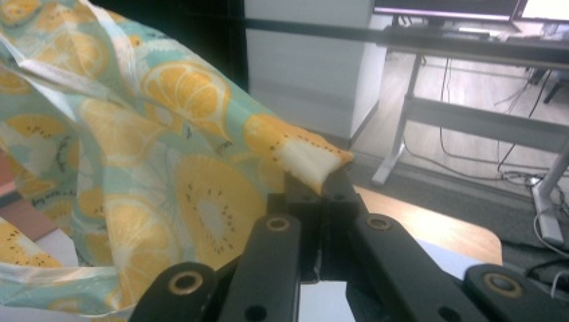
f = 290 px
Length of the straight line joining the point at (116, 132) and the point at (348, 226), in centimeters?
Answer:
14.5 cm
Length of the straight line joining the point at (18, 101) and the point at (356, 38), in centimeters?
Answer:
105.4 cm
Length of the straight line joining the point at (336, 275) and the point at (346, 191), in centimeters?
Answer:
2.5 cm
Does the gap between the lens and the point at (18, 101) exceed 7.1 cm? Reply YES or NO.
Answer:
YES
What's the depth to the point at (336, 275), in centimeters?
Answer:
8.5 cm
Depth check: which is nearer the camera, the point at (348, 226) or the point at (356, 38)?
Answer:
The point at (348, 226)
